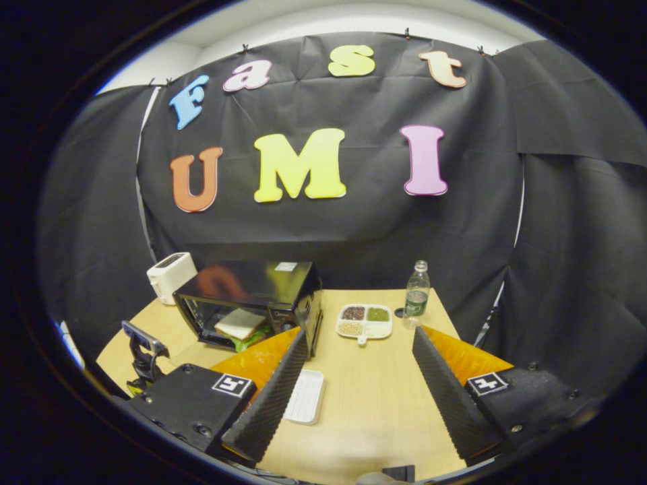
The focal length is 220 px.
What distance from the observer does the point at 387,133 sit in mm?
646

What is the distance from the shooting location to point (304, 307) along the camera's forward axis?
0.468 m

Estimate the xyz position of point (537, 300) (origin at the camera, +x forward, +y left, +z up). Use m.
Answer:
(0.474, -0.780, -0.246)

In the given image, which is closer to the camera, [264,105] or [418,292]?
[418,292]

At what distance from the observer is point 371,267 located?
78.7 cm

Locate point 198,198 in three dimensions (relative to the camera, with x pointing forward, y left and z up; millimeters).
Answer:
(792, 538, 210)

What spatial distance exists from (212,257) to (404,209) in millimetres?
784

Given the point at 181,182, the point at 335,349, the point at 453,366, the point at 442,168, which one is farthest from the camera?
the point at 181,182

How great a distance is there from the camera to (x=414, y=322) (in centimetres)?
52.6

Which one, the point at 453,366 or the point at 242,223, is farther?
the point at 242,223

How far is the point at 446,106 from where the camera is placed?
1.816ft

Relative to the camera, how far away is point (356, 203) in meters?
0.731

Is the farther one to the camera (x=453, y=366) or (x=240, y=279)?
(x=240, y=279)

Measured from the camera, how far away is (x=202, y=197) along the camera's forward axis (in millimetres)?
790

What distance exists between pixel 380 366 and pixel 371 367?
0.021 meters

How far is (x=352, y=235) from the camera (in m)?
0.762

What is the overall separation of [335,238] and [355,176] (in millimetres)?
260

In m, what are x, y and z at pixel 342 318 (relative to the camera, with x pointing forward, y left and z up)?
(0.595, -0.049, -0.252)

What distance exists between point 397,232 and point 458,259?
28.1cm

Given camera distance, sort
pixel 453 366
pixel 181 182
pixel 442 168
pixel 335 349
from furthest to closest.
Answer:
1. pixel 181 182
2. pixel 442 168
3. pixel 335 349
4. pixel 453 366

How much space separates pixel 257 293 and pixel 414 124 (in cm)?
77.1

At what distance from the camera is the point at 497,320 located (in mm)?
718

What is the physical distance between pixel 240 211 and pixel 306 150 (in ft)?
1.161
